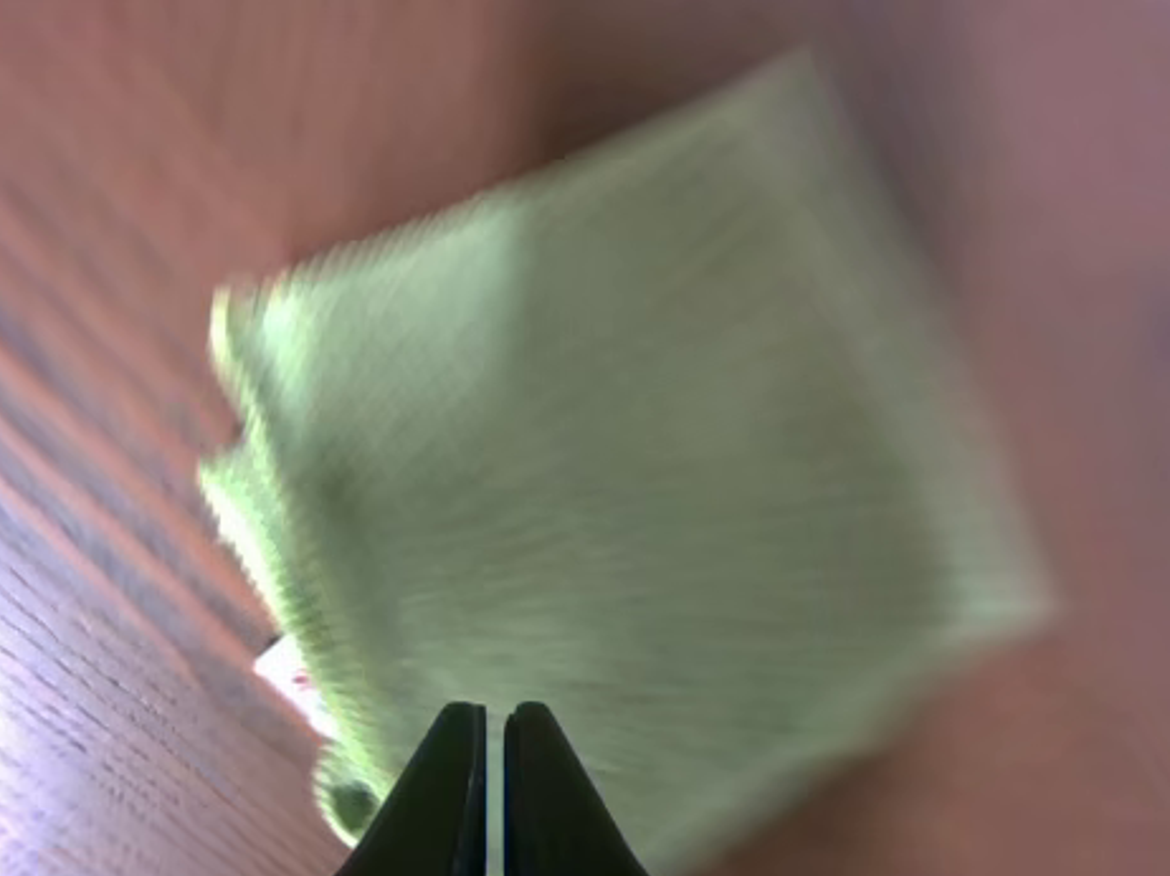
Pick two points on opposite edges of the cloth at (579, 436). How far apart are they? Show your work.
Real span ≈ 16.8 cm
Opposite edges: (480, 196), (741, 825)
Span in the image = √((741 - 480)² + (825 - 196)²) = 681 px
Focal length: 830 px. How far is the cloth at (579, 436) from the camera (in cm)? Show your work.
Distance = focal length · real span / span in the image = 830 · 16.8 / 681 = 20.5 cm
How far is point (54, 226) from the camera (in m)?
0.154
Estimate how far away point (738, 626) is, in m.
0.206
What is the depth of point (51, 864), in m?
0.160
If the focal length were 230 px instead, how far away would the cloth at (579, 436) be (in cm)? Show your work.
Distance = focal length · real span / span in the image = 230 · 16.8 / 681 = 5.7 cm
